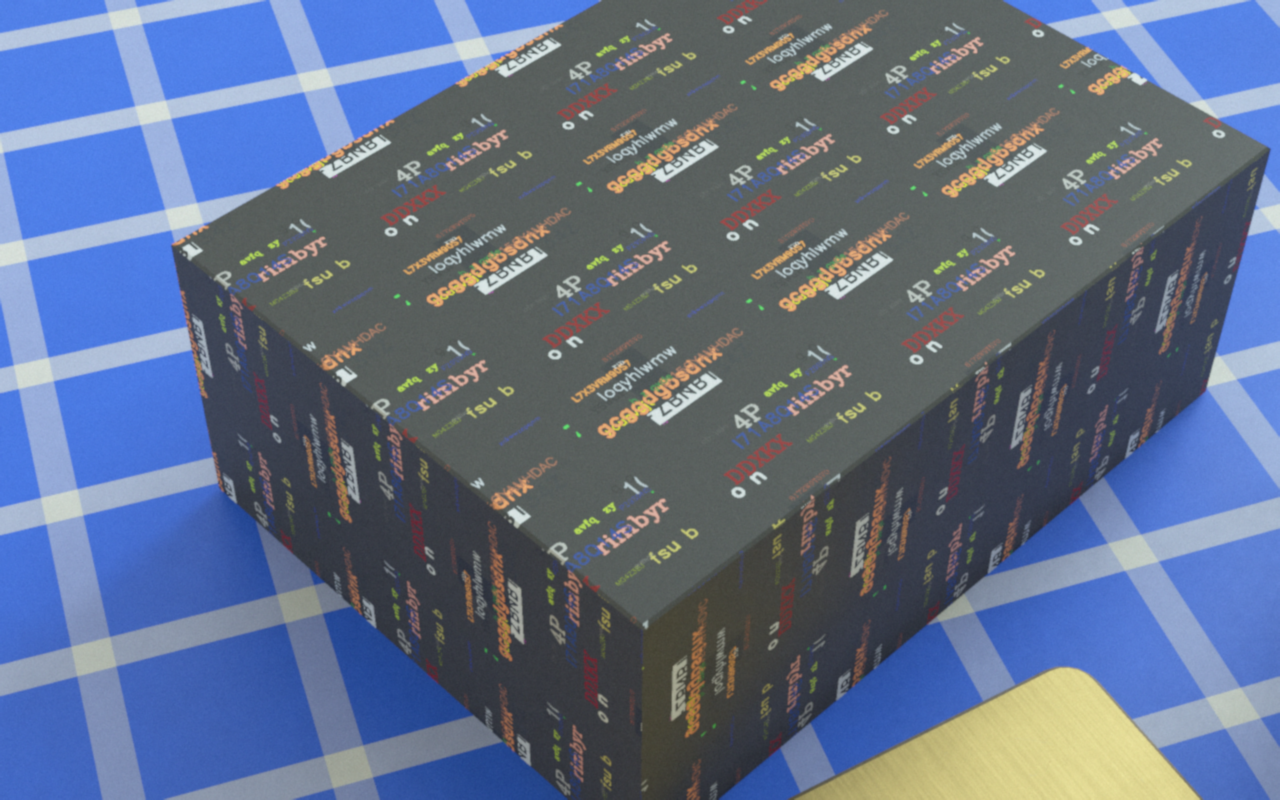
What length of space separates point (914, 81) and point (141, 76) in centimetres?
28.3

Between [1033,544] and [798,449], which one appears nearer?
[798,449]

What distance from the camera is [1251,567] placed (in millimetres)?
598

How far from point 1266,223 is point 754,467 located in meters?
0.269

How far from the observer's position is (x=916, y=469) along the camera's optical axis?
20.62 inches

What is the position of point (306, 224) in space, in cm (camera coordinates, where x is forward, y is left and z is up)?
(55.4, 8.3, 4.4)

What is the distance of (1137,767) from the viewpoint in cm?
53.8

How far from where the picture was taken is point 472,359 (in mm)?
521

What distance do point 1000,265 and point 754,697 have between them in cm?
12.1

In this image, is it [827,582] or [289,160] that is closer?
[827,582]

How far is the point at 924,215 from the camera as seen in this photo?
557 mm

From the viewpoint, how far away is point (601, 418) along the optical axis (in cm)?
50.8

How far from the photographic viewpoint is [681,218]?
55.6 centimetres

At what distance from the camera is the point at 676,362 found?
0.521 meters

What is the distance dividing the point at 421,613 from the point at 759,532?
108 millimetres

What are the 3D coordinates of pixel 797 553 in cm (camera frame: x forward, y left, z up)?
(50.1, -3.6, -3.5)

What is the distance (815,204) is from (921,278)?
0.037 m

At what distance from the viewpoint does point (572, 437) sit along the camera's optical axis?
50.4 cm

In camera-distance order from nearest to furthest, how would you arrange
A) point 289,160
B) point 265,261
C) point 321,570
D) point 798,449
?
point 798,449 < point 265,261 < point 321,570 < point 289,160

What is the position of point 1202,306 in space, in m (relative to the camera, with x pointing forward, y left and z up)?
(0.603, -0.153, 0.025)

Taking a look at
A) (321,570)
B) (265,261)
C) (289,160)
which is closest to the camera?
(265,261)

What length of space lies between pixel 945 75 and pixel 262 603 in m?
0.230
